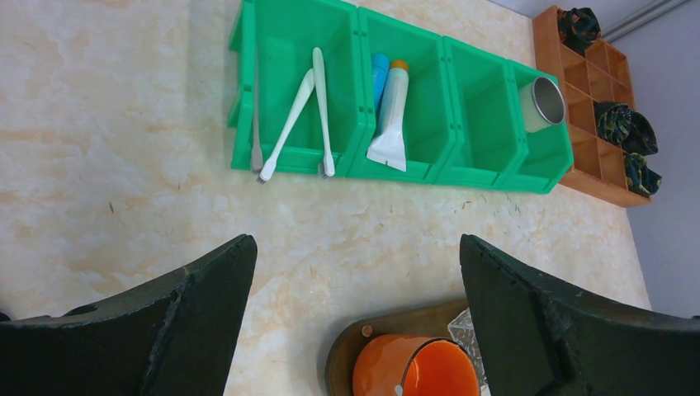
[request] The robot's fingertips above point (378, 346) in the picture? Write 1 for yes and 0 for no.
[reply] 1.
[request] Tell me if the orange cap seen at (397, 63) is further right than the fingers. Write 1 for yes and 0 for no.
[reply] 1
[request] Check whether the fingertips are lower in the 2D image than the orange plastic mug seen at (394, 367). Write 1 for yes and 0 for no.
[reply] 0.
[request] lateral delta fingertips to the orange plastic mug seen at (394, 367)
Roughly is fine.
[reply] About 0.03 meters to the right.
